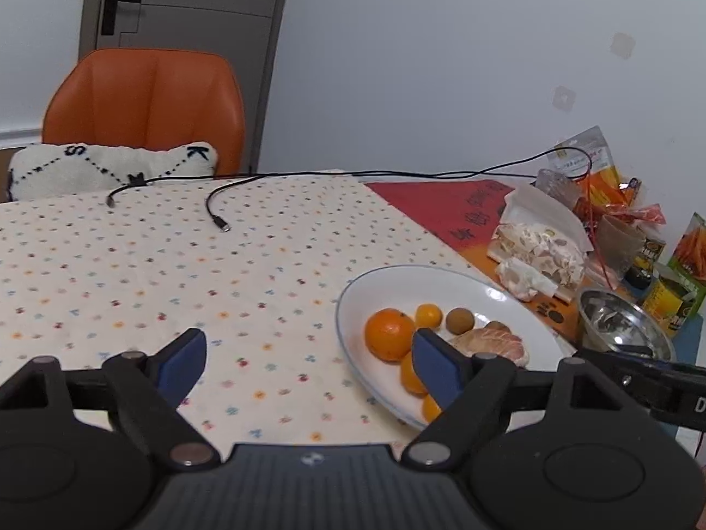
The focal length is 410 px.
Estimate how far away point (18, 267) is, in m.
0.319
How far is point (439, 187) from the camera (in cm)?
77.4
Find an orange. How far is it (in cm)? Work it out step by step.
Position in the image: (389, 331)
Endpoints: (382, 359), (394, 309)
Size in pixels = √((394 − 382)² + (359 − 309)²) = 51 px
Physical size ≈ 4.0 cm
Distance = focal length × physical size / size in pixels = 410 × 4.0 / 51 = 32.2 cm
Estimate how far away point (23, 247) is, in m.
0.346
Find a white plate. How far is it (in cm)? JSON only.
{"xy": [395, 287], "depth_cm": 36.9}
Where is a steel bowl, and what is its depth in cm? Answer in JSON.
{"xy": [613, 323], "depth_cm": 38.0}
